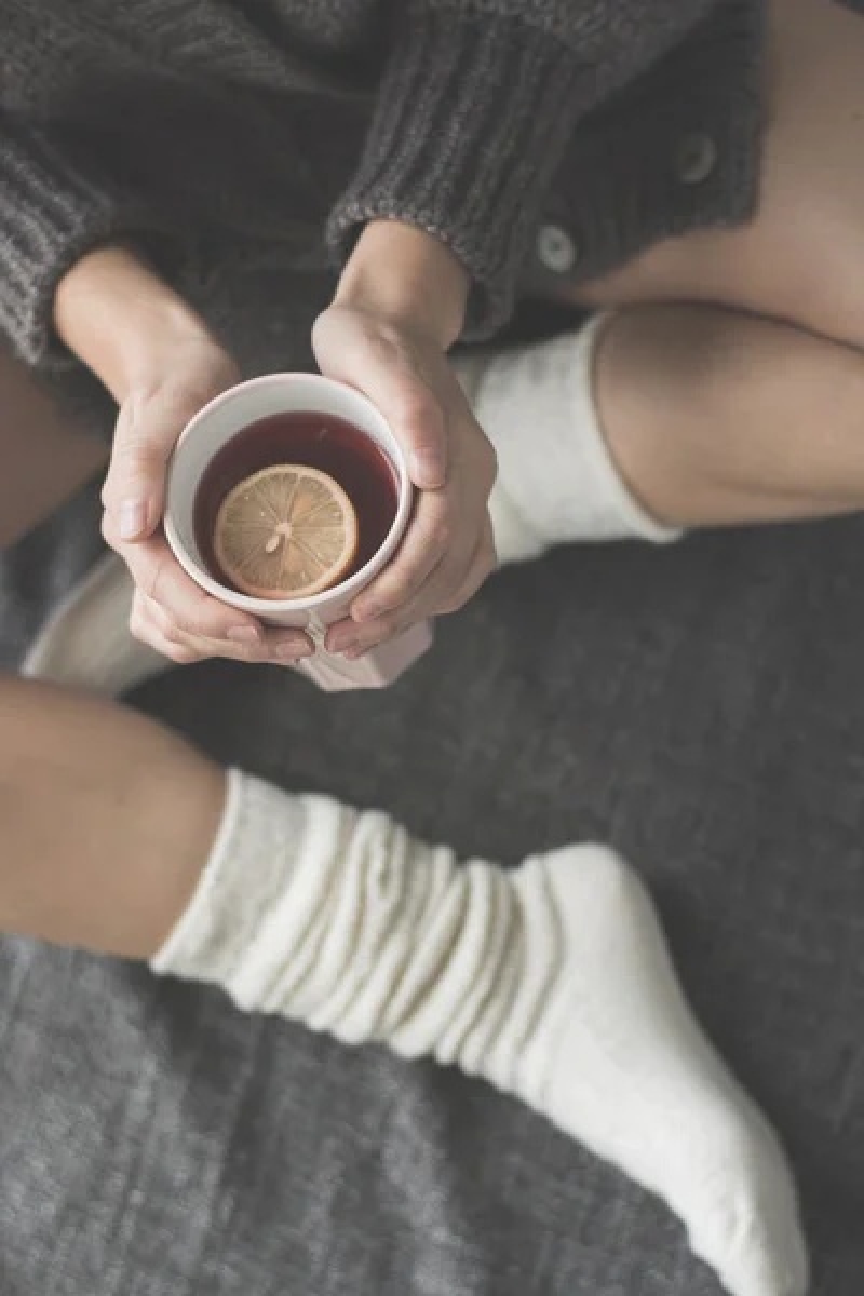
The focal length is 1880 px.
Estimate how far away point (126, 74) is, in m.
0.829
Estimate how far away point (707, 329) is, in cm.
91.2
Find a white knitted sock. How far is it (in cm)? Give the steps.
Location: (551, 448)
Edges: (517, 348), (582, 538)
Size in the image = sqrt((582 - 517)^2 + (538 - 348)^2) = 201 px
True size: about 10.3 cm
Depth = focal length * true size / size in the image = 1880 * 10.3 / 201 = 96.3 cm
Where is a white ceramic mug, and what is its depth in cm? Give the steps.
Location: (340, 595)
Edges: (234, 387), (370, 687)
Size in the image = sqrt((370 - 234)^2 + (687 - 387)^2) = 329 px
True size: about 11.9 cm
Depth = focal length * true size / size in the image = 1880 * 11.9 / 329 = 68.0 cm
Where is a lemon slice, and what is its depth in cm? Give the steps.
Location: (286, 532)
Edges: (214, 551), (355, 515)
Size in the image = sqrt((355 - 214)^2 + (551 - 515)^2) = 146 px
True size: about 5.2 cm
Depth = focal length * true size / size in the image = 1880 * 5.2 / 146 = 67.0 cm
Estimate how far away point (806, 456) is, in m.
0.902
